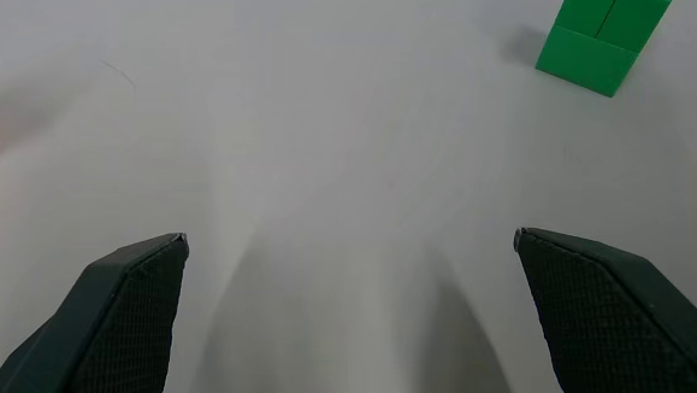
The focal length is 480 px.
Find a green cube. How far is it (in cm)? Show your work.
Position in the image: (578, 58)
Endpoints: (545, 45), (625, 75)
Span in pixels = sqrt((625 - 545)**2 + (75 - 45)**2) = 85 px
Real span ~ 3.1 cm
Depth = focal length * real span / span in pixels = 480 * 3.1 / 85 = 17.5 cm
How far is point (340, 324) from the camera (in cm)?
11.6
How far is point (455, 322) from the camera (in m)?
0.116
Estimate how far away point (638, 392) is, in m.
0.064
